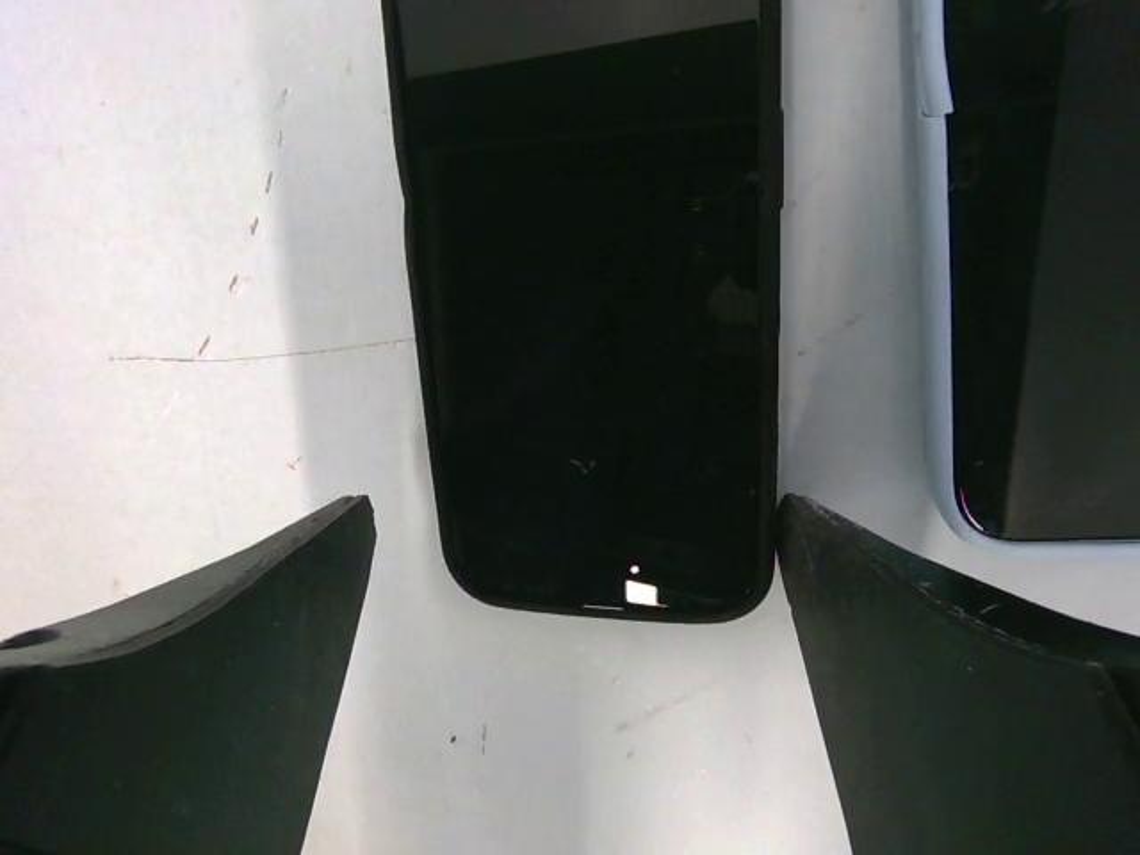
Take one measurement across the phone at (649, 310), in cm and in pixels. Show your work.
Real size ≈ 7.9 cm
Edge pixels: (414, 310), (777, 310)
Apparent size = 777 - 414 = 363 px
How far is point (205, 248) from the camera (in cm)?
17.0
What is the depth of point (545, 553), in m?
0.163
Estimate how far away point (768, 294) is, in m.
0.135
